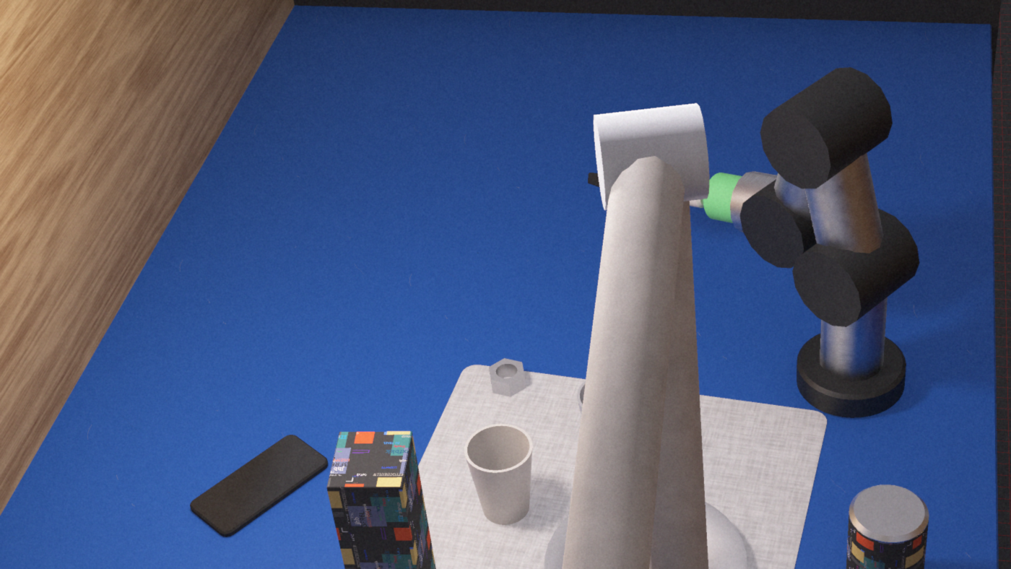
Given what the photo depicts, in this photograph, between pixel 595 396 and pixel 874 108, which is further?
pixel 874 108

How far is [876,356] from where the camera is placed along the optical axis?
1.859 m

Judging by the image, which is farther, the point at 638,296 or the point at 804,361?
the point at 804,361

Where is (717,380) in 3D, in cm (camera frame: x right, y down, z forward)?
(24.0, 10.9, 194.4)

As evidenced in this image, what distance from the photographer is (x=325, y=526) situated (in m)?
1.825

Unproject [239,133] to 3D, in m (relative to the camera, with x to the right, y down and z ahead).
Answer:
(-0.376, -0.214, 2.428)

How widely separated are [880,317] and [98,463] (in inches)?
34.61

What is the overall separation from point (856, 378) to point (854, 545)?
28.3 centimetres

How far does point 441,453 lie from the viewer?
1.893 m

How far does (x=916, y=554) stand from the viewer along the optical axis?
161.8 cm

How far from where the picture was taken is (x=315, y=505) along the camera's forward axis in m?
1.850

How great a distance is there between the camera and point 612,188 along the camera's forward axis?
106.9 cm

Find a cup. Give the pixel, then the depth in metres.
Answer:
(501, 471), 1.738 metres

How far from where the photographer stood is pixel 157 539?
1833 millimetres

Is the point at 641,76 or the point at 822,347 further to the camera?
the point at 641,76

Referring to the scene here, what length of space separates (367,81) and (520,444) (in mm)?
876

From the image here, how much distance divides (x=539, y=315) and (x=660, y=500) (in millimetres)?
864

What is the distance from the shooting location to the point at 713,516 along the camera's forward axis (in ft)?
5.793

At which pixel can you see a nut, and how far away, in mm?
(509, 383), 1941 mm
